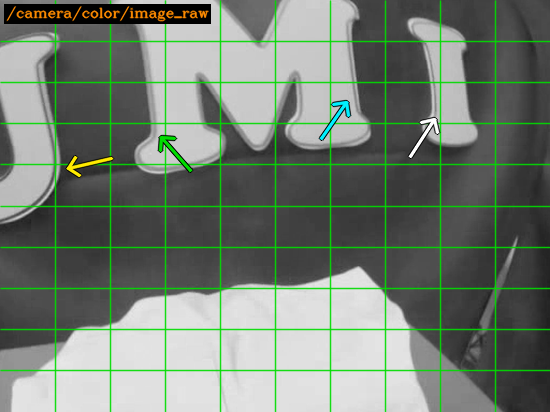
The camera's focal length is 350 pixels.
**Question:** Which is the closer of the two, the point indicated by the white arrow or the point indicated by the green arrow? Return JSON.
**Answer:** {"value": "point indicated by the green arrow"}

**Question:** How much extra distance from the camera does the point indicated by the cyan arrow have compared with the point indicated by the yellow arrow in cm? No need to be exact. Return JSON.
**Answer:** {"value_cm": 9}

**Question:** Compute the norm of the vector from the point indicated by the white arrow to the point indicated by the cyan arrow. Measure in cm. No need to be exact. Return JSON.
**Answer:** {"value_cm": 19}

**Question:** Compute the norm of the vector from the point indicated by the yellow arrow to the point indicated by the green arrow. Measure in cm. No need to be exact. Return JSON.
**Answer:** {"value_cm": 13}

